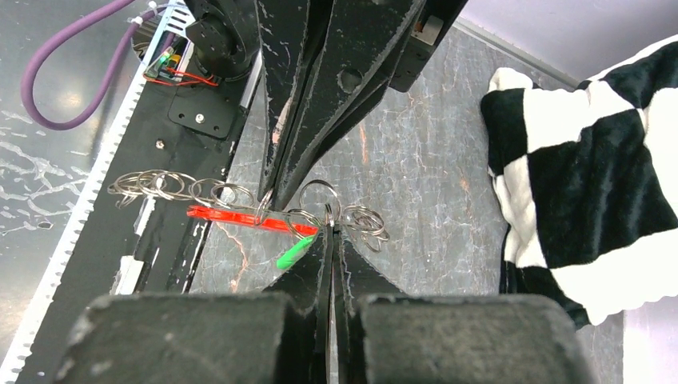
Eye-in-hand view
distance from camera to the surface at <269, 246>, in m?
Looks like 0.412 m.
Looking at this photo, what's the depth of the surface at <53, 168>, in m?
Depth: 0.348 m.
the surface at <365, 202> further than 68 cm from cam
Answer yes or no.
No.
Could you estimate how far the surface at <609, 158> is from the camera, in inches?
Somewhere near 16.0 in.
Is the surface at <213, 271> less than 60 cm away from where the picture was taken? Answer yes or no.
Yes.
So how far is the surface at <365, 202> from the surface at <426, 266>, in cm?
Looks like 12.5 cm.
